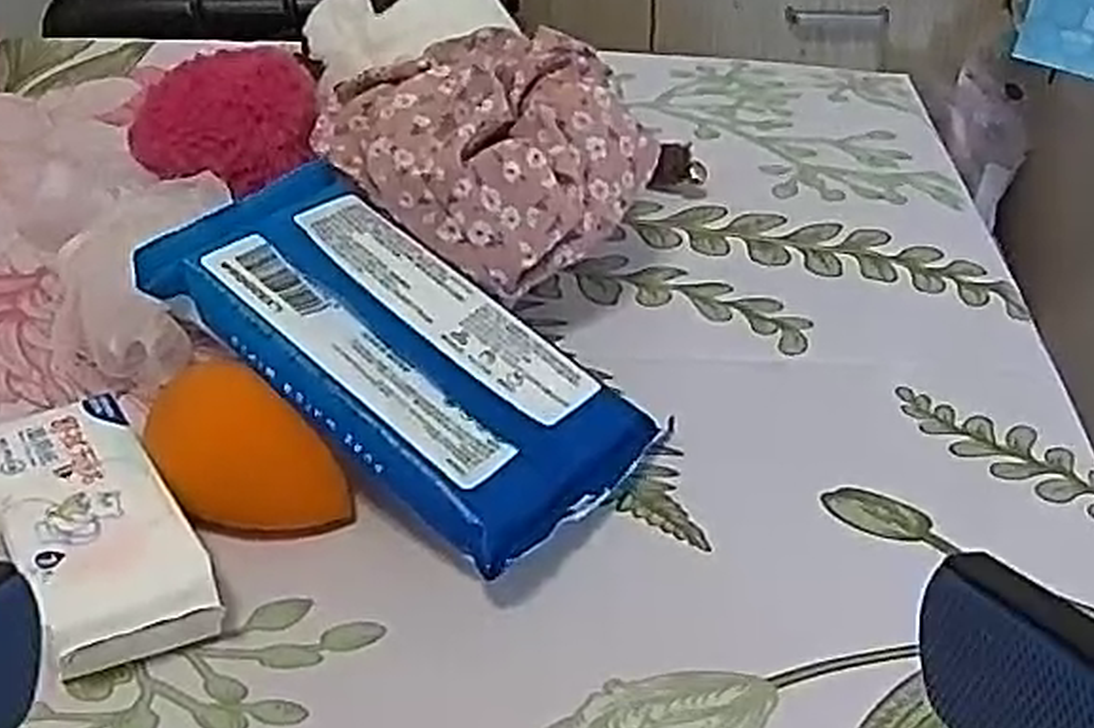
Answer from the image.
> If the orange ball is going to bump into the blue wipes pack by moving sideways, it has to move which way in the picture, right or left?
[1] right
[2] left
1
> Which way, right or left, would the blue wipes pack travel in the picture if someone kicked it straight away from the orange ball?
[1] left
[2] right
2
